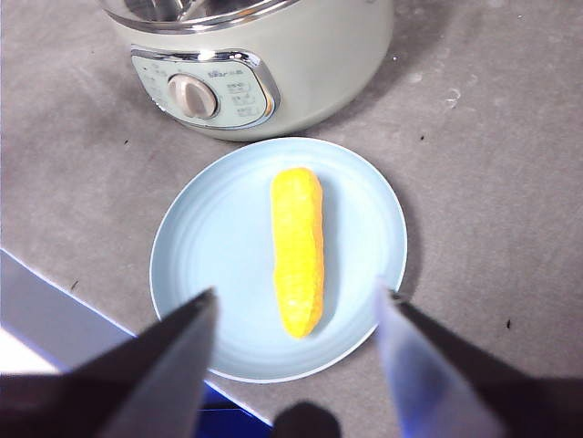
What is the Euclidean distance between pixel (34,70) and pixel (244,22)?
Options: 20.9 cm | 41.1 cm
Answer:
41.1 cm
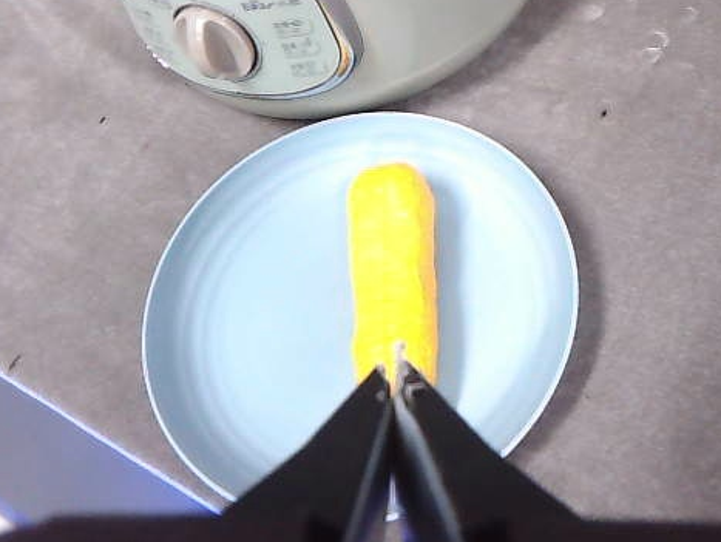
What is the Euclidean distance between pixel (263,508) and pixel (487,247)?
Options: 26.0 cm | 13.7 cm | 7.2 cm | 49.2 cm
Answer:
26.0 cm
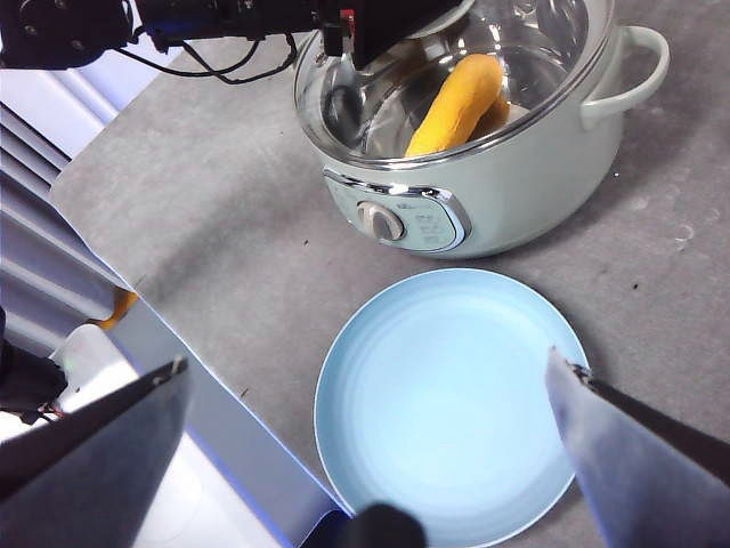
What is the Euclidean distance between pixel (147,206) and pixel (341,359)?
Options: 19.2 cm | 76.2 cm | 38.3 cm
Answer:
38.3 cm
